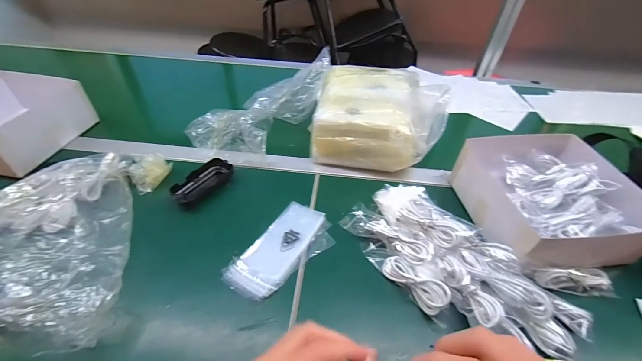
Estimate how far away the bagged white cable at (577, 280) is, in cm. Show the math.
Opposite edges: (526, 275), (609, 278)
Physical size: about 11.3 cm
Apparent size = sqrt((609 - 526)^2 + (278 - 275)^2) = 83 px
Focal length: about 300 px
Depth = focal length * physical size / apparent size = 300 * 11.3 / 83 = 40.8 cm
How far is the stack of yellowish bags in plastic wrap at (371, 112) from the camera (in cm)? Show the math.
Opposite edges: (312, 118), (447, 118)
Physical size: about 27.1 cm
Apparent size = 447 - 312 = 135 px
Depth = focal length * physical size / apparent size = 300 * 27.1 / 135 = 60.2 cm
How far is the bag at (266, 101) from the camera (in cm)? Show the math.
Opposite edges: (189, 139), (330, 60)
Physical size: about 34.5 cm
Apparent size = sqrt((330 - 189)^2 + (139 - 60)^2) = 162 px
Depth = focal length * physical size / apparent size = 300 * 34.5 / 162 = 63.9 cm
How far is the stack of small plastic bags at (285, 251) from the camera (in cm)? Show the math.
Opposite edges: (239, 294), (323, 213)
Physical size: about 17.5 cm
Apparent size = sqrt((323 - 239)^2 + (294 - 213)^2) = 117 px
Depth = focal length * physical size / apparent size = 300 * 17.5 / 117 = 44.9 cm
